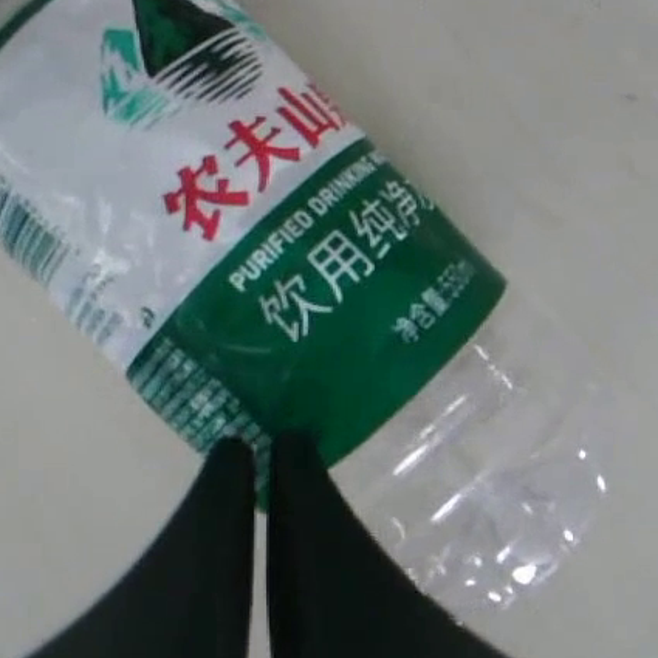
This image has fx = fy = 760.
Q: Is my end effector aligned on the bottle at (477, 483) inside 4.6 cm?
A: no
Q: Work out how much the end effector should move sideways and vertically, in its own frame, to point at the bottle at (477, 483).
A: Shift 5.2 cm to the right and 3.6 cm down.
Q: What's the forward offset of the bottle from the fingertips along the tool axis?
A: 5.3 cm along the approach axis.
